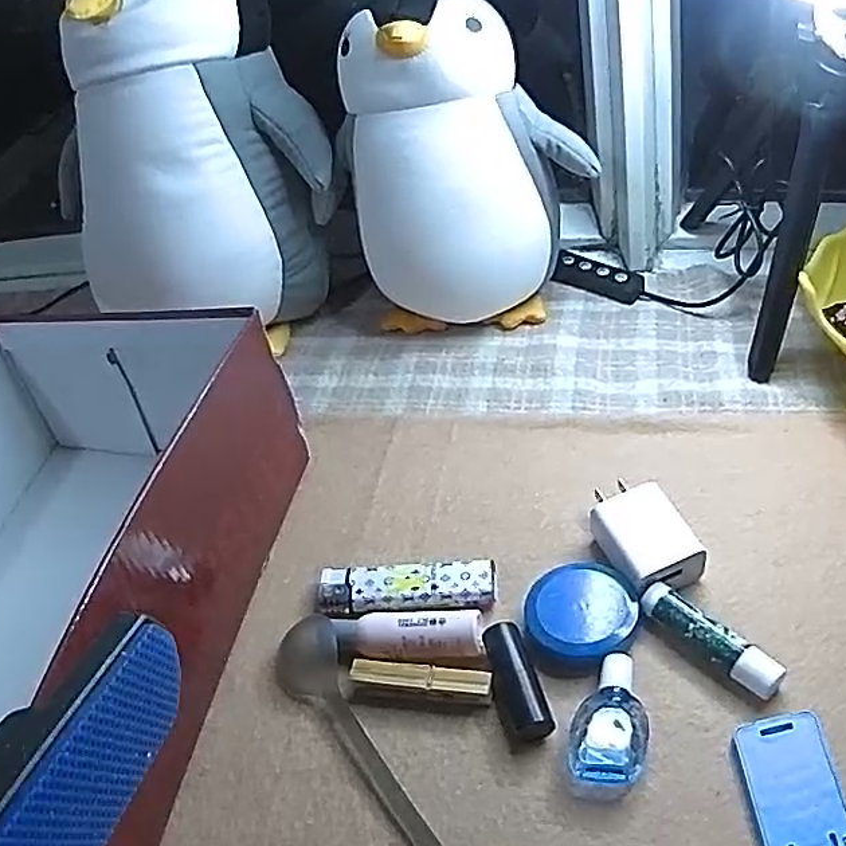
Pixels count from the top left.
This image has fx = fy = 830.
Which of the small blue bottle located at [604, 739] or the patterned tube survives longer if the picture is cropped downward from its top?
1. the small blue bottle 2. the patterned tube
1
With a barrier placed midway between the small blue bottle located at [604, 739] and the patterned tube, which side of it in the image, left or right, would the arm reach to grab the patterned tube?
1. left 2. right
1
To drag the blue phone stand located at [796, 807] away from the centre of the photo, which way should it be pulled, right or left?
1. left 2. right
2
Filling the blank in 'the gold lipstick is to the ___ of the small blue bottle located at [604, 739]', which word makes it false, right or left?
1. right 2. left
1
